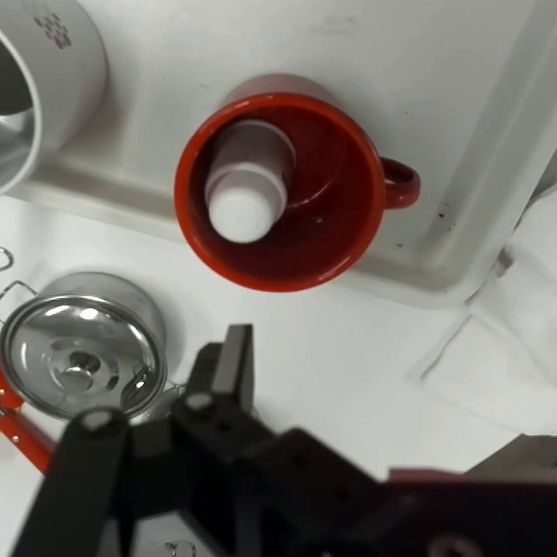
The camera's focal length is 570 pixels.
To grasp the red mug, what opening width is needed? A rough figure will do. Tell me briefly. The red mug is approximately 9 cm in width.
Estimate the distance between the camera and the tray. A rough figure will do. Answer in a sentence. The estimated depth of the tray from the camera is 30 cm.
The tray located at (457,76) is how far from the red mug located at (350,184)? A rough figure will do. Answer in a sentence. The vector from the red mug located at (350,184) to the tray located at (457,76) has a length of 8 cm.
